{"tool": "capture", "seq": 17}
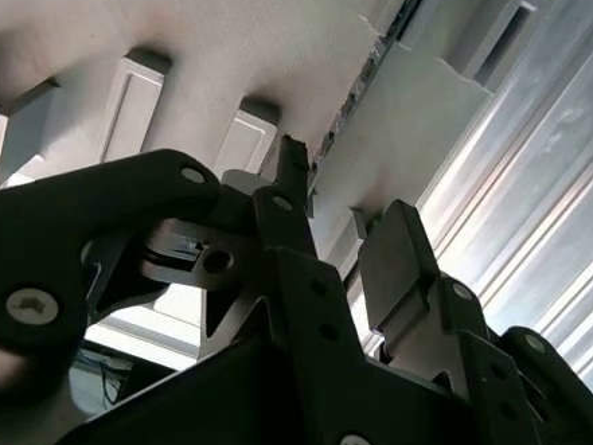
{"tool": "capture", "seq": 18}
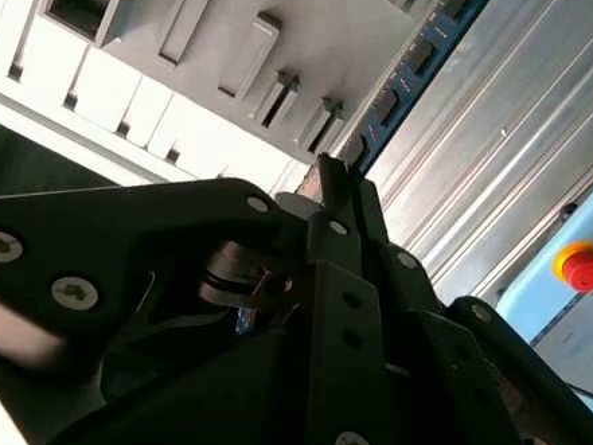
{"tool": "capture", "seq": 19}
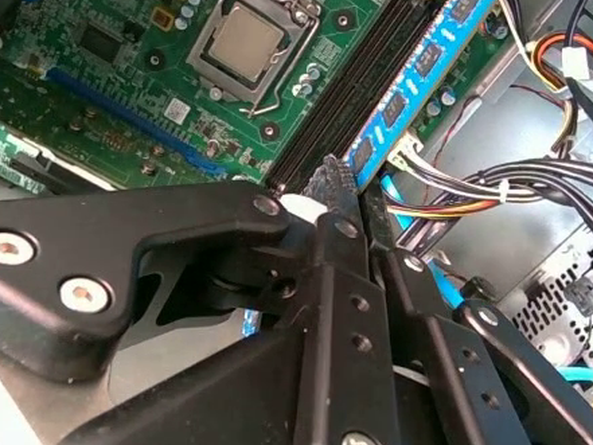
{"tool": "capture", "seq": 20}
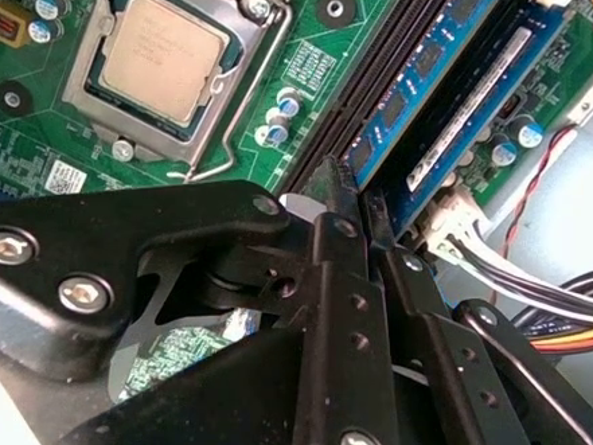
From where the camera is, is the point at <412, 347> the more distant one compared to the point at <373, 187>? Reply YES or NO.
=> NO
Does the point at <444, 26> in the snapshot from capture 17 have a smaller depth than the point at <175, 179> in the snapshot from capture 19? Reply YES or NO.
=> YES
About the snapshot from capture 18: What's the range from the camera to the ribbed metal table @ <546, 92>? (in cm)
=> 37.3
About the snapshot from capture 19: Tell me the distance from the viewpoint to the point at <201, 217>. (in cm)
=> 10.2
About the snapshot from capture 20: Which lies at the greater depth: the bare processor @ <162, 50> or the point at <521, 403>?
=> bare processor @ <162, 50>
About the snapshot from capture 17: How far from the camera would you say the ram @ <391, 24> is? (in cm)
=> 18.5
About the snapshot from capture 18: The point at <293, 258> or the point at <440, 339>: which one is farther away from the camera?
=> point at <293, 258>
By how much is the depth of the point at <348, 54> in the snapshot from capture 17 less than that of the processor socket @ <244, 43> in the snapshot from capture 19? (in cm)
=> 7.5
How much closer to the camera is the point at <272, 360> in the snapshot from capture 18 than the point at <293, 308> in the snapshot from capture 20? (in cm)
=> 2.1
